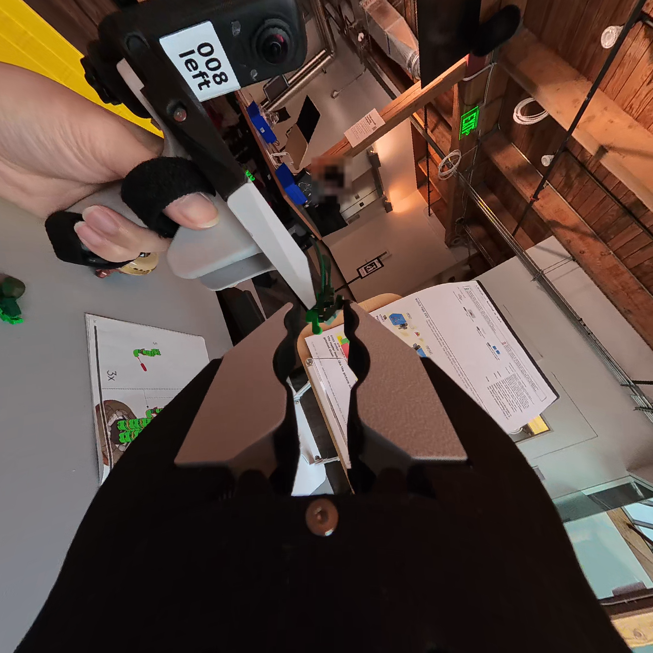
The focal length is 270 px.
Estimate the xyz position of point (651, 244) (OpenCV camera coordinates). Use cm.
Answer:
(327.5, -82.8, 276.1)

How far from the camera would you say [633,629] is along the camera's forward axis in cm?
184.8

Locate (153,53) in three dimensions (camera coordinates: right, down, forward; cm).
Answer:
(-7.5, -11.9, 11.9)

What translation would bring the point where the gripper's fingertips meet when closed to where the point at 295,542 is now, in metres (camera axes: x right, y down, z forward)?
(-0.004, 0.050, -0.106)

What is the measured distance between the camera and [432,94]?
3080mm

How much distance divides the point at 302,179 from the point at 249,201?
2.343 meters

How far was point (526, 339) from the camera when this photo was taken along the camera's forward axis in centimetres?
395.5

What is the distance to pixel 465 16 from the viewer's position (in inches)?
98.85

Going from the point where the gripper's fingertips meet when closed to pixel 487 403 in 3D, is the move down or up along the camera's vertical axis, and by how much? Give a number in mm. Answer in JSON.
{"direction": "down", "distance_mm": 141}

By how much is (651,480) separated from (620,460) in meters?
0.372

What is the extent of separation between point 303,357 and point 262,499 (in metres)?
0.454

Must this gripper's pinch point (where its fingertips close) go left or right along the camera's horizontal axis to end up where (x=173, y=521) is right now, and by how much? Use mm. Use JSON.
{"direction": "left", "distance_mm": 28}

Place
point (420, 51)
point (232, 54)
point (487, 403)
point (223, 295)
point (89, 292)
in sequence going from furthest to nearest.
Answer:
1. point (420, 51)
2. point (223, 295)
3. point (487, 403)
4. point (89, 292)
5. point (232, 54)

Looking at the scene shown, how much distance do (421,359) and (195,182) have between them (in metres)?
0.128

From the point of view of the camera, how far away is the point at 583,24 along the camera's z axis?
2.297 metres

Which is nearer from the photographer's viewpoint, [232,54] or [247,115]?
[232,54]

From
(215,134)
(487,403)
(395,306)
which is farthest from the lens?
(395,306)

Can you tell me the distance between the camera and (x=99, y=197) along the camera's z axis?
0.152 m

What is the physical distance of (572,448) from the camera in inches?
141.74

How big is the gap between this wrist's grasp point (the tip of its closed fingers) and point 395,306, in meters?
0.400

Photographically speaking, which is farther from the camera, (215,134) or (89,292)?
(89,292)

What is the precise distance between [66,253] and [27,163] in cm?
4.7

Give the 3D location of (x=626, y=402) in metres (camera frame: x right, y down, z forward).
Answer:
(3.776, 0.951, 3.443)

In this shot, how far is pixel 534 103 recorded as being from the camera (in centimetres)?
302.8

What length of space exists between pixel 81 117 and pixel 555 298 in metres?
4.921

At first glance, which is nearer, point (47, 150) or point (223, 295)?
point (47, 150)

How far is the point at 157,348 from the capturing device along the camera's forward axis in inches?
15.56
